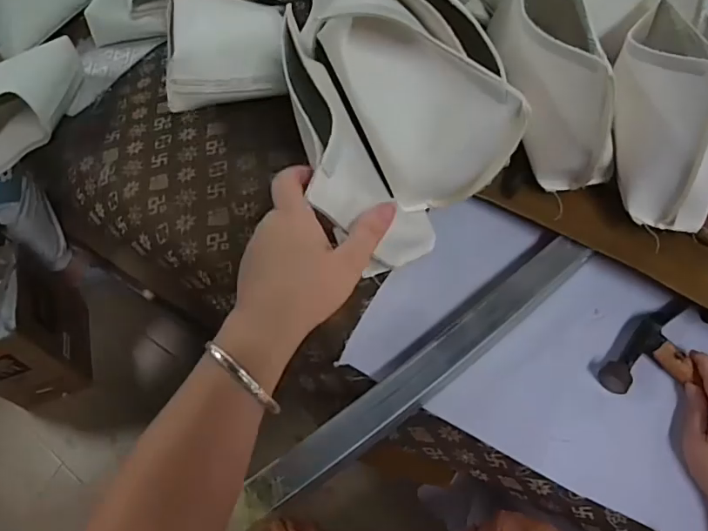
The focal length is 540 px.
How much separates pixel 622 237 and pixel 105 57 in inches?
28.30

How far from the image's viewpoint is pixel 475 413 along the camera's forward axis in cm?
41.7

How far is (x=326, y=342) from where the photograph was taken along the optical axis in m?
0.473

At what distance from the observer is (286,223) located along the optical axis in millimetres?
337

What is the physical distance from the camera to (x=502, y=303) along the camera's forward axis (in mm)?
436

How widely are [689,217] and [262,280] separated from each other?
35.9 cm

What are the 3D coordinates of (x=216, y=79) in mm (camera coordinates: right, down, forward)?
(-141, -196, 522)

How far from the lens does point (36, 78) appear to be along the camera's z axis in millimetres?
590

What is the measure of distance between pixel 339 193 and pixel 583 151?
0.680 ft

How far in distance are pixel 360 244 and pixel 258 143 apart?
276 millimetres

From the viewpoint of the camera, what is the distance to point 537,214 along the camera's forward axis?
0.476 metres

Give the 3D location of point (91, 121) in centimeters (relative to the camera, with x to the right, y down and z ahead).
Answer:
(-34.3, -19.7, 63.2)

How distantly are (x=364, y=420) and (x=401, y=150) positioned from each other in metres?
0.210

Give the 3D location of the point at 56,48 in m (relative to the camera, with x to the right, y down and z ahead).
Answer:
(-0.405, -0.310, 0.616)

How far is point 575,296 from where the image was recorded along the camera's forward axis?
45.4 centimetres

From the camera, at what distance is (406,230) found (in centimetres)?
46.3

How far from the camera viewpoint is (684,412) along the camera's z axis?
38.7cm
